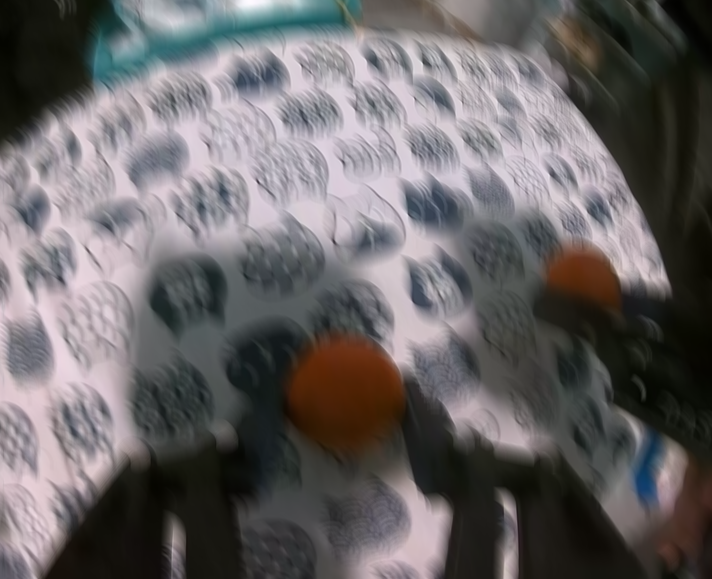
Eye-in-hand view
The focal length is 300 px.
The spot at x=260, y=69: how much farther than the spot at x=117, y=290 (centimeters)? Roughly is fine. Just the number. 5
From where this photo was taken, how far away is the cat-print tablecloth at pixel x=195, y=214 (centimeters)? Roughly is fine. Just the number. 14
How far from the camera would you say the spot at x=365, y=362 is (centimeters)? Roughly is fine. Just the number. 10
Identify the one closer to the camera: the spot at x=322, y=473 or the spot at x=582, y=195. spot at x=322, y=473
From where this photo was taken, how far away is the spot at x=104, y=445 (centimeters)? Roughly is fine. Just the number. 9
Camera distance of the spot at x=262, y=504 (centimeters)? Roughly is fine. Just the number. 10
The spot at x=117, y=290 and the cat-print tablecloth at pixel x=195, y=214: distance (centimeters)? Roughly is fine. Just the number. 6
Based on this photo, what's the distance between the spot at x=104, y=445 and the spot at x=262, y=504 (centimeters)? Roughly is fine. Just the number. 8
